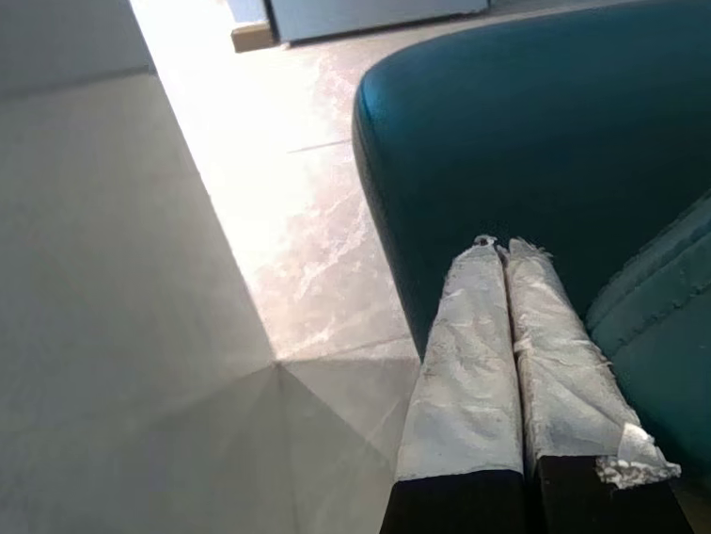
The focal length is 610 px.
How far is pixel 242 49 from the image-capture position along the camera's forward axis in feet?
5.500

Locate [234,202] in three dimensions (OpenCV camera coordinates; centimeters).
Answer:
(-24.2, -13.0, 132.1)

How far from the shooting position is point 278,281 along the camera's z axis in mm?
1144

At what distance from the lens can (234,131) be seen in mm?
1482

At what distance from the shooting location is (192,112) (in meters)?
1.517

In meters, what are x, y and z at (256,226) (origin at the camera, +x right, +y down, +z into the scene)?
(-0.190, -0.078, 1.260)

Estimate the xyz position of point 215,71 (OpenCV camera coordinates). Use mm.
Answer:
(-340, -488, 1622)

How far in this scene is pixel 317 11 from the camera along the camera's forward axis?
1.731 meters

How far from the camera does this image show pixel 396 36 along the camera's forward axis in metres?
1.726

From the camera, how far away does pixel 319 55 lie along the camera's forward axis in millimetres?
1636

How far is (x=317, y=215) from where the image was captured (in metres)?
1.267

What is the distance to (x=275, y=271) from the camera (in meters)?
1.161
